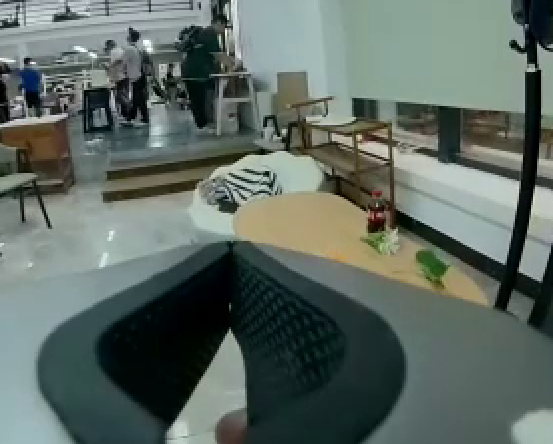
estimated 3D distance, the point at (136, 16) to the point at (392, 58)	563 centimeters.
the point at (392, 58) depth from viewpoint	312 centimeters.
the point at (197, 180) depth value	449 centimeters.
